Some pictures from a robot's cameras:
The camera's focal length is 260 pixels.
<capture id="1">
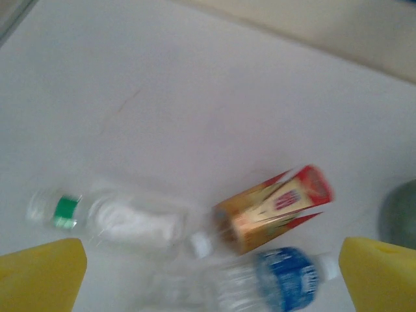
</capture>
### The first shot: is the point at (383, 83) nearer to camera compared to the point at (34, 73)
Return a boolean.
False

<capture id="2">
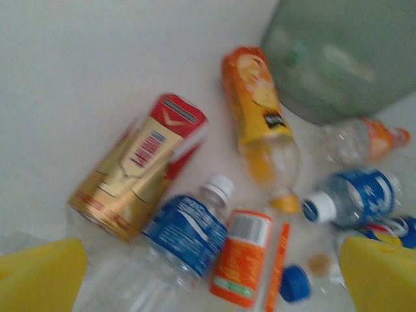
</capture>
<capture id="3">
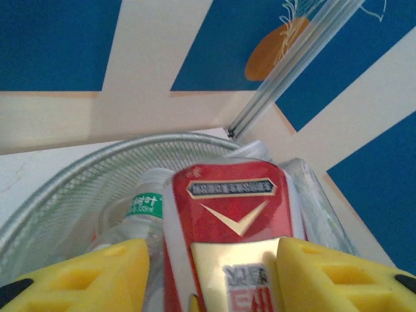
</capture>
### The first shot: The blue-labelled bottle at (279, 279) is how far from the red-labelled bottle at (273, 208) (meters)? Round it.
0.07 metres

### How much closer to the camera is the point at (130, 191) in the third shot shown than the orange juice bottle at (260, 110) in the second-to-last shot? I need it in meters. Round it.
0.08 metres

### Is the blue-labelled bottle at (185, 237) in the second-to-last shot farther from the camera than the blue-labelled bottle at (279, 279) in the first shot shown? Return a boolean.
False

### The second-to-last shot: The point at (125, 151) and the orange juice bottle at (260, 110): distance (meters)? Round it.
0.15 metres

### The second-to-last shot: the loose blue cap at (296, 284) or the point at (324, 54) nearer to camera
The loose blue cap at (296, 284)

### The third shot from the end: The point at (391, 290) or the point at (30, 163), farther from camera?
The point at (30, 163)

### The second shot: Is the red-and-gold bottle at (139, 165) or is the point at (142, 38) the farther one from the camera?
The point at (142, 38)

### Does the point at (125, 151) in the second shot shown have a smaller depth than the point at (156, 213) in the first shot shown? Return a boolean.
True

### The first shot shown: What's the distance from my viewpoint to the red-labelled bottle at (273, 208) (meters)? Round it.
0.29 metres

